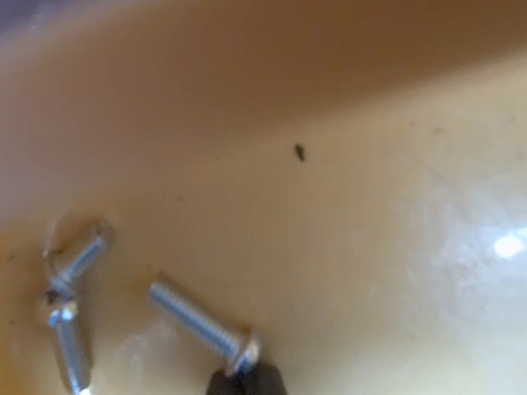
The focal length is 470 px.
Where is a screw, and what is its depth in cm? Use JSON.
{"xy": [230, 344], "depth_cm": 9.3}
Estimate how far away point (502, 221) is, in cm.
8.0
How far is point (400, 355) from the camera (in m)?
0.089
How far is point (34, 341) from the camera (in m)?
0.101
